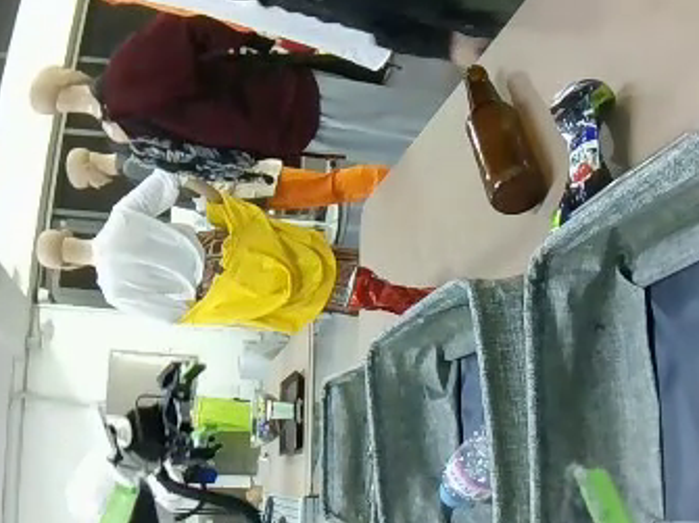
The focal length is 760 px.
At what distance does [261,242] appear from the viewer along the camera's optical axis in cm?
271.8

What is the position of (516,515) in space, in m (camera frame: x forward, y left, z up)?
(0.520, -0.123, -0.185)

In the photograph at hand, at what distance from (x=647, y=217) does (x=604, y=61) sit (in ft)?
0.662

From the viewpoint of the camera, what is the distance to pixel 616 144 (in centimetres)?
55.9

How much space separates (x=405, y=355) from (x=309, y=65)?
1.528 m

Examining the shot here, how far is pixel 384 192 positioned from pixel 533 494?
792 millimetres

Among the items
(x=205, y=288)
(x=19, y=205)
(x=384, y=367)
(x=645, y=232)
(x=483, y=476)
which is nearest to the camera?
(x=645, y=232)

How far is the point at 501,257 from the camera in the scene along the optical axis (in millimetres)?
760

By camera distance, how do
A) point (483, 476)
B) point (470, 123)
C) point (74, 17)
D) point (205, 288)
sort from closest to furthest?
point (483, 476) < point (470, 123) < point (205, 288) < point (74, 17)

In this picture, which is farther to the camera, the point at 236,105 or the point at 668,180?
the point at 236,105

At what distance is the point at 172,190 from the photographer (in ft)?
8.888

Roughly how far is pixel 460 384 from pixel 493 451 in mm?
267

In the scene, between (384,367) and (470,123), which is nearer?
(470,123)

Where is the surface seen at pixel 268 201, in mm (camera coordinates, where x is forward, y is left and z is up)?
(2817, 306, 229)

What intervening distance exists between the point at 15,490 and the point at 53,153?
2.931m

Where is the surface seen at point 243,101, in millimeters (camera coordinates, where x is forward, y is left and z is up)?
(2199, 316, 481)

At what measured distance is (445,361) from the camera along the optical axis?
821 millimetres

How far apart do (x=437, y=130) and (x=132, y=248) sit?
6.252 ft

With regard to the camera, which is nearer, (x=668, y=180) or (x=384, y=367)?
(x=668, y=180)

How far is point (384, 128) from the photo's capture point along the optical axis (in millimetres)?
2238

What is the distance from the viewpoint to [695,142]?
0.342 m

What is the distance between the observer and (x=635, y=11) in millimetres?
533

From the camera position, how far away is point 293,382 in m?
2.635
